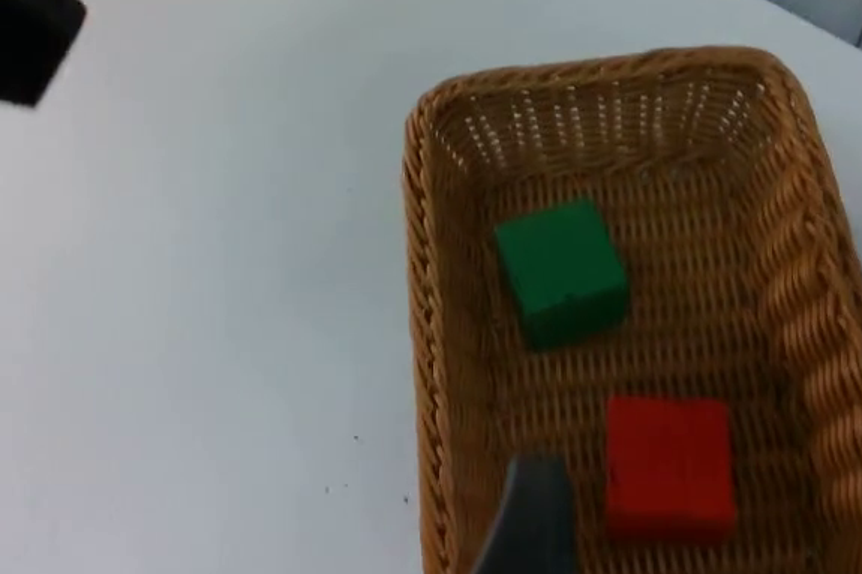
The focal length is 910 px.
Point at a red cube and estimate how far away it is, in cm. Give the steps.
Position in the image: (670, 463)
Opposite edges: (671, 399), (671, 540)
Apparent size = 540 - 399 = 141 px
Actual size ≈ 5.8 cm
Distance = focal length * actual size / apparent size = 910 * 5.8 / 141 = 37.4 cm
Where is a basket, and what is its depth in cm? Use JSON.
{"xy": [598, 71], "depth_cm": 45.7}
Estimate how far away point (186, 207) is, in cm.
51.6
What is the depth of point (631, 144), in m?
0.484
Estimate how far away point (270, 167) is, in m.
0.524
